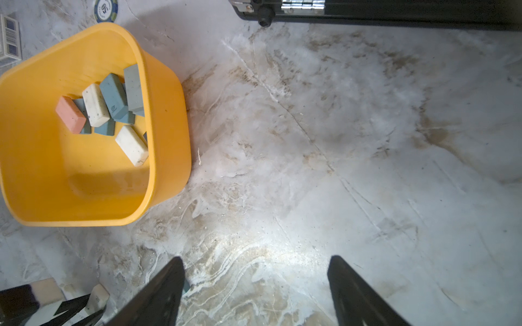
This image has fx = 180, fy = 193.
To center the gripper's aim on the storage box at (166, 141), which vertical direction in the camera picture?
Camera frame says up.
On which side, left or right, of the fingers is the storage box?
Should be left.
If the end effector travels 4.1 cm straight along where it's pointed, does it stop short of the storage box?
yep
